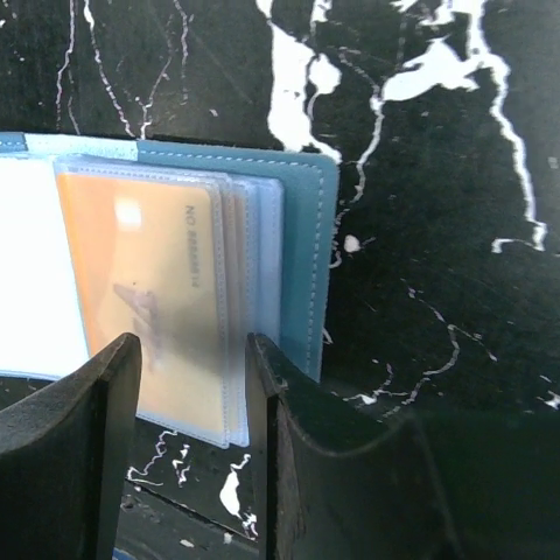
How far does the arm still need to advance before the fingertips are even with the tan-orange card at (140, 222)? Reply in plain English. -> The remaining forward travel before the fingers are even with the tan-orange card at (140, 222) is 0.9 inches.
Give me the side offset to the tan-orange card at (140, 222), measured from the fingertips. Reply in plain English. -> Relative to the jaws, the side-to-side position of the tan-orange card at (140, 222) is 0.5 inches left.
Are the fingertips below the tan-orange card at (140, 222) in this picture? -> Yes.
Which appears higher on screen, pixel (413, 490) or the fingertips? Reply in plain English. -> The fingertips are higher in the 2D image.
